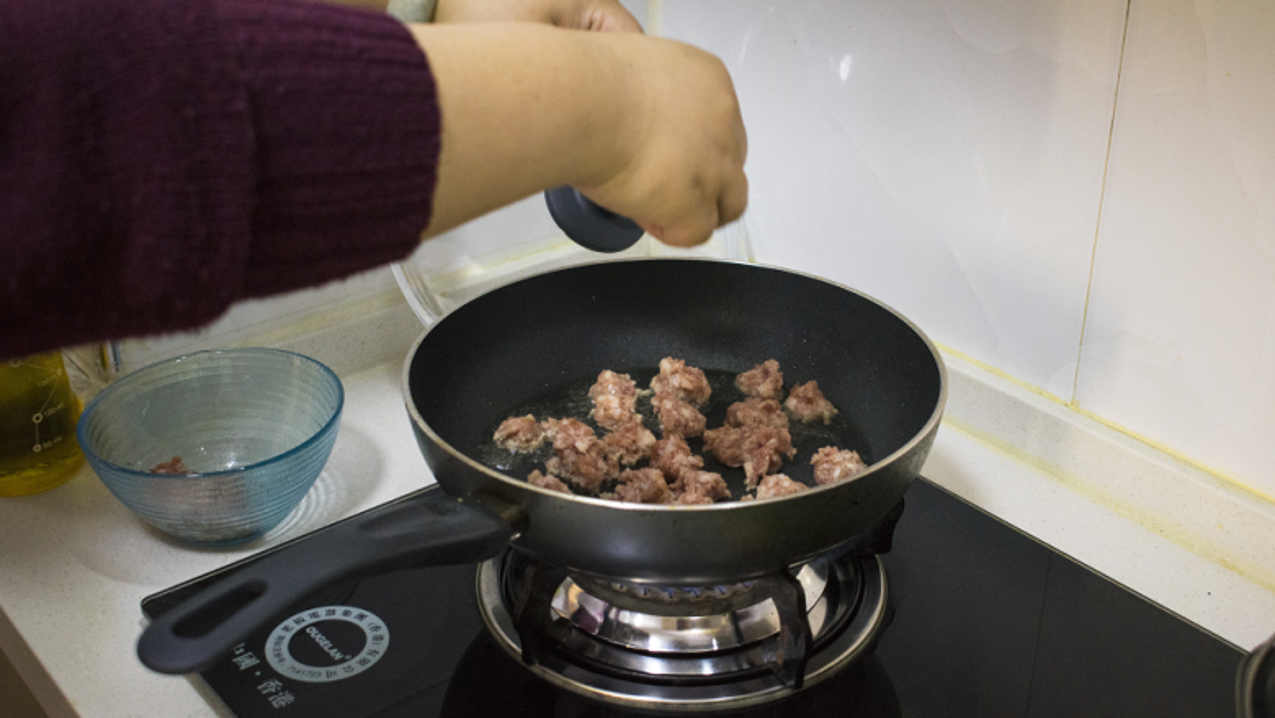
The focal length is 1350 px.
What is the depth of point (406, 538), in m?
0.57
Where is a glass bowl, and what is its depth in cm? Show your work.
Pixel: (214, 440)
Edge pixels: (90, 463), (339, 417)
Apparent size = √((339 - 90)² + (463 - 417)²) = 253 px
Actual size ≈ 14.2 cm
Depth = focal length · actual size / apparent size = 1350 · 14.2 / 253 = 75.8 cm
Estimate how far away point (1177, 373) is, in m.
0.71
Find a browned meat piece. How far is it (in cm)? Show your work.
Pixel: (751, 448)
Edge pixels: (705, 444), (795, 453)
Apparent size = √((795 - 705)² + (453 - 444)²) = 90 px
Actual size ≈ 4.9 cm
Depth = focal length · actual size / apparent size = 1350 · 4.9 / 90 = 73.5 cm
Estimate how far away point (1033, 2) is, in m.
0.70
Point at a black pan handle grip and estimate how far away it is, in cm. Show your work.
Pixel: (317, 571)
Edge pixels: (138, 646), (487, 509)
Apparent size = √((487 - 138)² + (646 - 509)²) = 375 px
Actual size ≈ 15.4 cm
Depth = focal length · actual size / apparent size = 1350 · 15.4 / 375 = 55.4 cm
